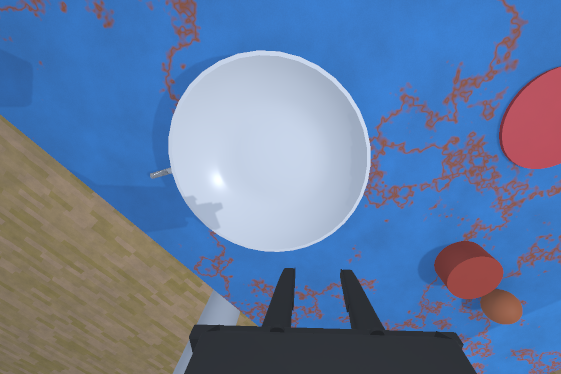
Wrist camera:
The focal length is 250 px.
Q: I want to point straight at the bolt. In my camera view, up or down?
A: up
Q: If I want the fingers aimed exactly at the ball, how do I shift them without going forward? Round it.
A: 22 centimeters to the right, 13 centimeters down
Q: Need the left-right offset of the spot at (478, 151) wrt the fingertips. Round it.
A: 16 centimeters to the right
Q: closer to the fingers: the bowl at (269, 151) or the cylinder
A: the bowl
